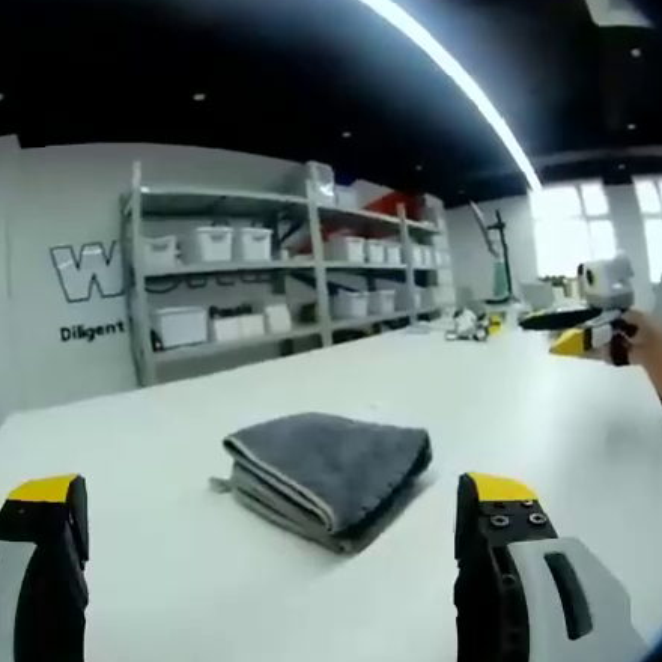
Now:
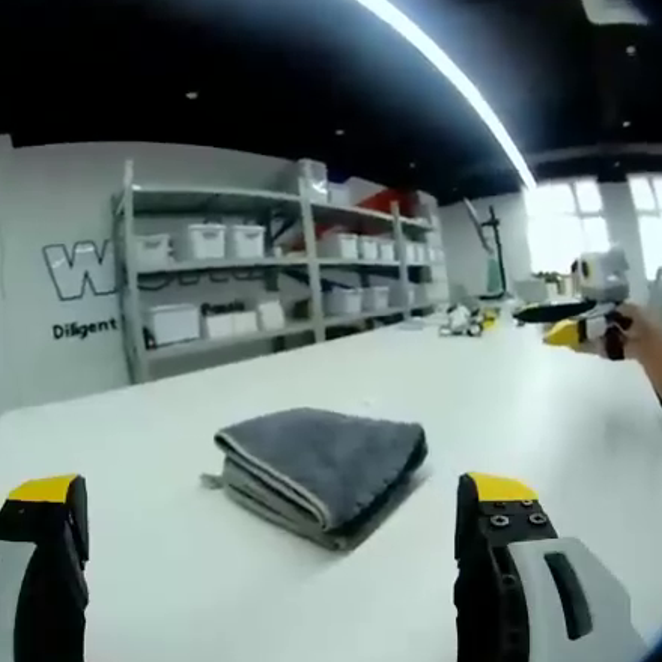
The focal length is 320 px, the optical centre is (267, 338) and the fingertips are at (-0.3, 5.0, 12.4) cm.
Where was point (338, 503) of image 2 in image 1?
[343, 507]
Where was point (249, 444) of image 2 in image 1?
[257, 448]
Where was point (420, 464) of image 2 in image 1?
[424, 468]
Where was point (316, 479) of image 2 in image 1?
[323, 483]
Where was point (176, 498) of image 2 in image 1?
[182, 501]
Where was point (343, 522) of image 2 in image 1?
[348, 526]
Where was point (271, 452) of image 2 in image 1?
[279, 456]
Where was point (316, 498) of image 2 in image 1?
[323, 502]
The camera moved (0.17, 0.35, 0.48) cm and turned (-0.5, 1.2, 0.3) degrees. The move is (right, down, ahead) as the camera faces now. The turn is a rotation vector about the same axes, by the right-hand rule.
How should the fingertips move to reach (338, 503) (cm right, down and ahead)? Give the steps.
Same point in image 1: (343, 507)
Lens distortion: too large to triangulate
Depth by eye ≈ 22.3 cm
Right of the camera ≈ 5.6 cm
Down from the camera ≈ 13.0 cm
Offset = (right, down, depth) - fingertips = (5.6, 13.0, 22.3) - (-0.3, 5.0, 12.4) = (5.9, 8.0, 9.9) cm
Between the fingers? no
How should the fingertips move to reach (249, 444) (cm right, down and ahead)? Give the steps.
Same point in image 1: (257, 448)
Lens distortion: small
Without the rotation = (257, 448) rotated by (0.5, -1.2, -0.3) degrees = (251, 445)
Disparity in x = 251 - 249 = 2 px, too small to triangulate
Depth by eye ≈ 32.3 cm
Right of the camera ≈ -1.9 cm
Down from the camera ≈ 11.2 cm
Offset = (right, down, depth) - fingertips = (-1.9, 11.2, 32.3) - (-0.3, 5.0, 12.4) = (-1.6, 6.2, 19.9) cm
Between the fingers? no
